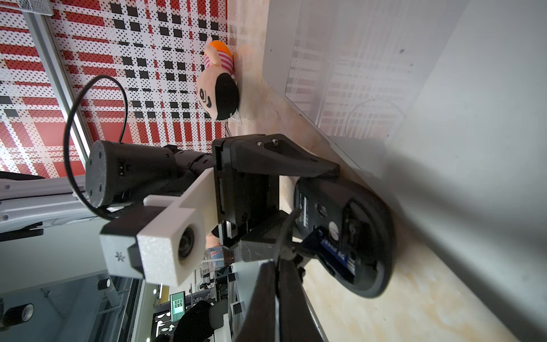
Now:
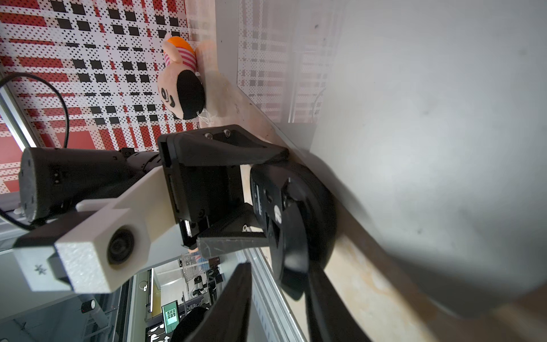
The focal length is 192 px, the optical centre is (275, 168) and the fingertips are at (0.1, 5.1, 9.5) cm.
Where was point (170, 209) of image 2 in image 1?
[215, 210]
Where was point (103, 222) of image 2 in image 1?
[175, 220]
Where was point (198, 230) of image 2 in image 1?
[237, 232]
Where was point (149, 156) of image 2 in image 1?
[194, 155]
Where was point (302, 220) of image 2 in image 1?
[367, 242]
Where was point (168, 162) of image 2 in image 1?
[219, 165]
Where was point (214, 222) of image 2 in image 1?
[253, 227]
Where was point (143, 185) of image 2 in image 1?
[199, 186]
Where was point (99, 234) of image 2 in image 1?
[175, 232]
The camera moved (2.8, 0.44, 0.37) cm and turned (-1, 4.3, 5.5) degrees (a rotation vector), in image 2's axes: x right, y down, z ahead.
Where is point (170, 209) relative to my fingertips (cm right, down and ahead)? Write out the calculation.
In image 1: (215, 210)
Lens distortion: small
Without the rotation = (215, 210) rotated by (1, -4.3, -5.5) degrees = (203, 214)
Parallax in x = 203 - 170 = 33 px
Pixels from centre = 203 - 275 = -72 px
Depth = (focal length · move right - pixels from centre · move ahead) / parallax = (192 · 2.8 - (-72) · 0.37) / 33 = (537.6 - (-26.64)) / 33 = 564.24 / 33 = 17.1 cm
Right of the camera ≈ -9.4 cm
Down from the camera ≈ 3.5 cm
From the fingertips = (right, down, depth) - fingertips = (-9.4, 3.5, 17.1) - (0.1, 5.1, 9.5) = (-9.5, -1.6, 7.6) cm
Is that point where the fingertips would close? no
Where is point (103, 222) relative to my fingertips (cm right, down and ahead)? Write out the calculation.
In image 1: (175, 220)
Lens distortion: small
Without the rotation = (175, 220) rotated by (1, -4.3, -5.5) degrees = (162, 229)
Parallax in x = 162 - 103 = 59 px
Pixels from centre = 162 - 275 = -113 px
Depth = (focal length · move right - pixels from centre · move ahead) / parallax = (192 · 2.8 - (-113) · 0.37) / 59 = (537.6 - (-41.81)) / 59 = 579.41 / 59 = 9.8 cm
Right of the camera ≈ -8.9 cm
Down from the camera ≈ 2.6 cm
From the fingertips = (right, down, depth) - fingertips = (-8.9, 2.6, 9.8) - (0.1, 5.1, 9.5) = (-9.0, -2.5, 0.3) cm
Is that point where the fingertips would close? no
